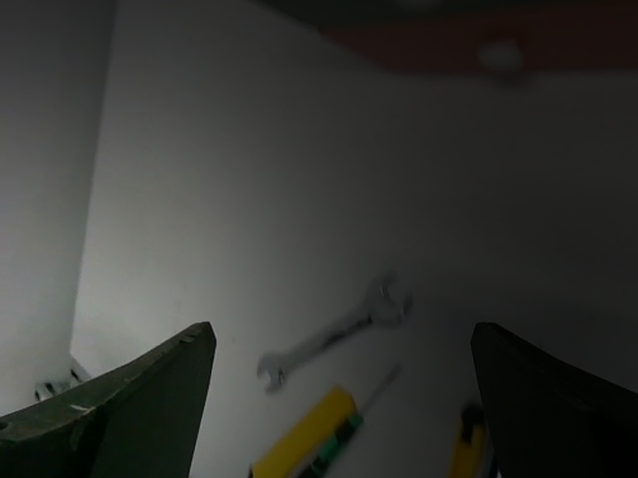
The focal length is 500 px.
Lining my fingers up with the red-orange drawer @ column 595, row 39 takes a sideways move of 0.11m right.
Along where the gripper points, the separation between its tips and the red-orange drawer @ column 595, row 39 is 0.12m.
